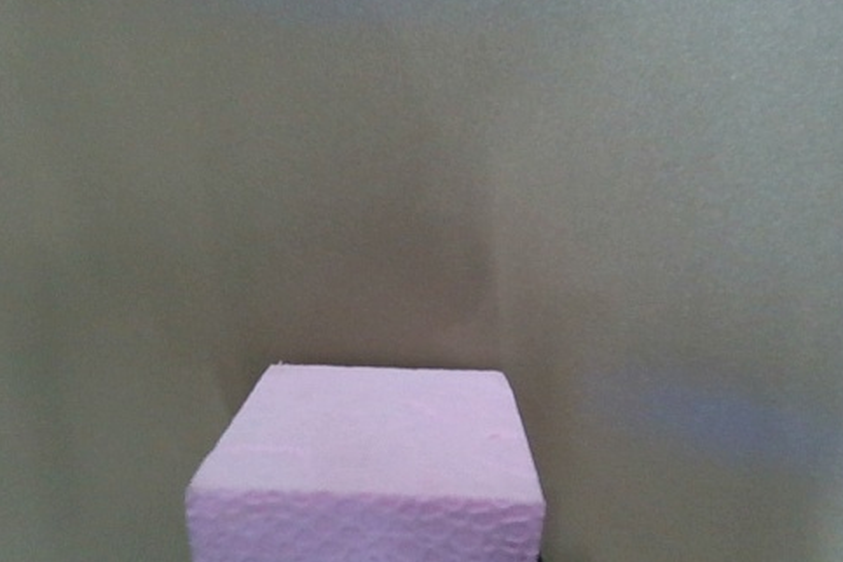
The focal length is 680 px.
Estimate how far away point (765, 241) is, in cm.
15.2
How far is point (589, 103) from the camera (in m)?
0.152
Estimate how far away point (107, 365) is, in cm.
19.0
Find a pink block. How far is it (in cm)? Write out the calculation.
Pixel: (367, 501)
Endpoints: (192, 547), (538, 547)
Size in pixels = 538 − 192 = 346 px
Real size ≈ 5.9 cm
Distance = focal length × real size / size in pixels = 680 × 5.9 / 346 = 11.6 cm
